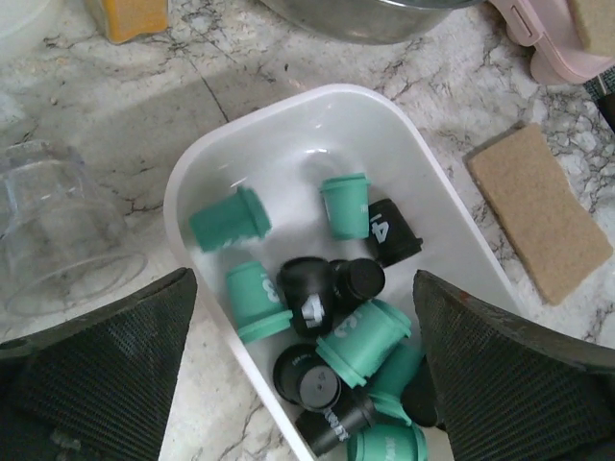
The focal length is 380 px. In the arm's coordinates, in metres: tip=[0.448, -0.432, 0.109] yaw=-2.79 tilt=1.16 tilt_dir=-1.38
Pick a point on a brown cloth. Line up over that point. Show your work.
Brown cloth: pixel (560, 245)
Going straight down, the gripper lands at: (253, 292)
Gap right in the image ≈ 0.283 m
Gap up in the image ≈ 0.053 m
Image right, in the arm's axes = (cos(yaw), sin(yaw)) = (cos(-2.79), sin(-2.79)) = (-0.939, -0.344)
Image up, in the arm's axes = (-sin(yaw), cos(yaw)) = (0.344, -0.939)
Move = gap right × image right + gap up × image up = 0.283 × (-0.939, -0.344) + 0.053 × (0.344, -0.939) = (-0.248, -0.147) m
Target = tip + move = (0.448, -0.432) + (-0.248, -0.147) = (0.200, -0.579) m
Distance to move = √((-0.248)² + (-0.147)²) = 0.288 m
Lined up already (within 0.02 m)? 0.288 ≥ 0.02, so no
